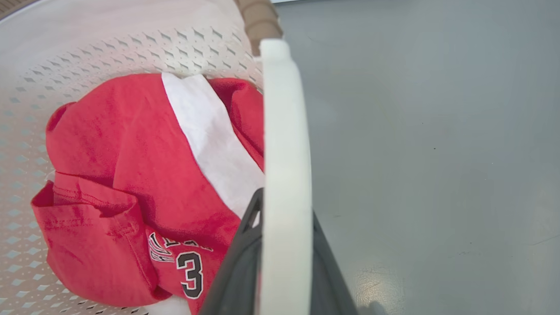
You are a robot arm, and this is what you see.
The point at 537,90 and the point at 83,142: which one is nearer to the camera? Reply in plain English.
Between the point at 537,90 and the point at 83,142, the one more in the foreground is the point at 83,142.
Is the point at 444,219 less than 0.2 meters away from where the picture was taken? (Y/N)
N.
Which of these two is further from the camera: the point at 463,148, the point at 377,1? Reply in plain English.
Of the point at 463,148 and the point at 377,1, the one farther from the camera is the point at 377,1.
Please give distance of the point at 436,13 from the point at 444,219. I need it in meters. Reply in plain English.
The distance of the point at 436,13 from the point at 444,219 is about 0.324 meters.
